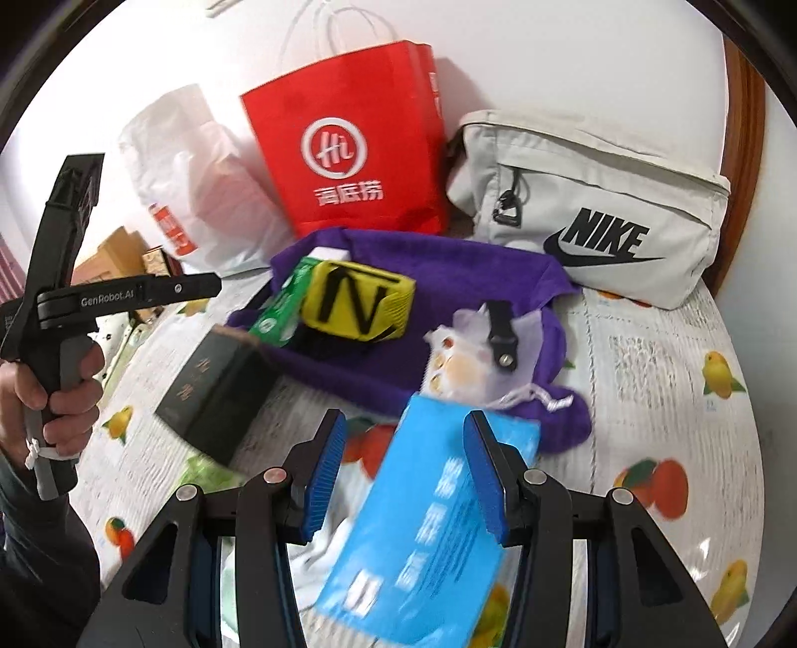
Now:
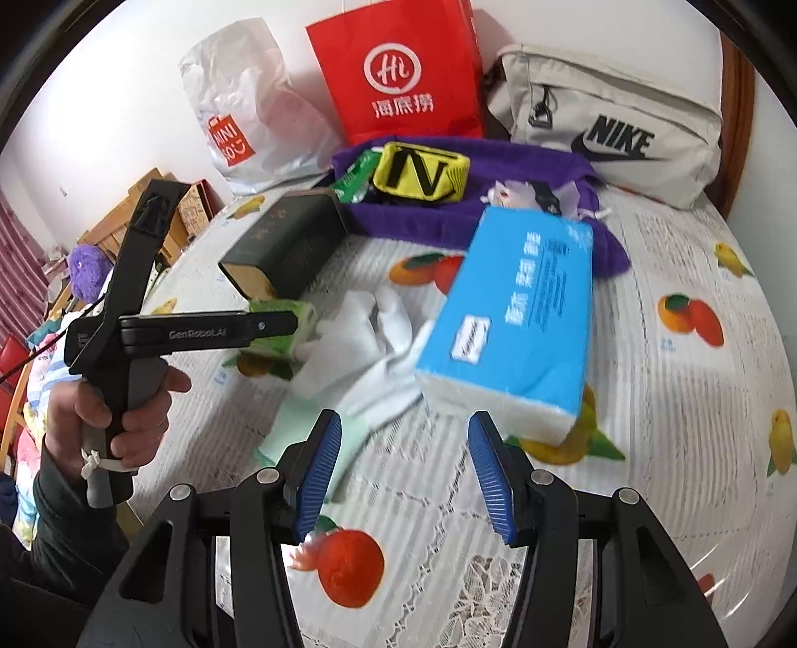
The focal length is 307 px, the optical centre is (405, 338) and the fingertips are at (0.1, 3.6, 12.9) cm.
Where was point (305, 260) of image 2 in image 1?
[231, 423]
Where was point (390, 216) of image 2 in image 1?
[315, 374]
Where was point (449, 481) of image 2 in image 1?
out of view
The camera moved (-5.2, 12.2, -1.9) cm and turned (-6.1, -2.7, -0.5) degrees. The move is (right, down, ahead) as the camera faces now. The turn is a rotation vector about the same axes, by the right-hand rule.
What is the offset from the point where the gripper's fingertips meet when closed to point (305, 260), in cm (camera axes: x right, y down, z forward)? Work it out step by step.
In image 1: (231, 423)
Lens distortion: too large to triangulate
Estimated depth: about 27.6 cm
Right of the camera: about -9.5 cm
Down from the camera: about -7.4 cm
Offset = (right, down, depth) - fingertips = (-9.5, -7.4, 27.6) - (0.1, 3.6, 12.9) = (-9.6, -11.0, 14.7) cm
Between the fingers? no
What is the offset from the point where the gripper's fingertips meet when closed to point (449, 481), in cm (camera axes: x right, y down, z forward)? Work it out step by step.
In image 1: out of view, so can't triangulate
Estimated depth: about 16.6 cm
Right of the camera: about 2.6 cm
Down from the camera: about 8.4 cm
Offset = (right, down, depth) - fingertips = (2.6, 8.4, 16.6) - (0.1, 3.6, 12.9) = (2.5, 4.8, 3.7) cm
Between the fingers? no
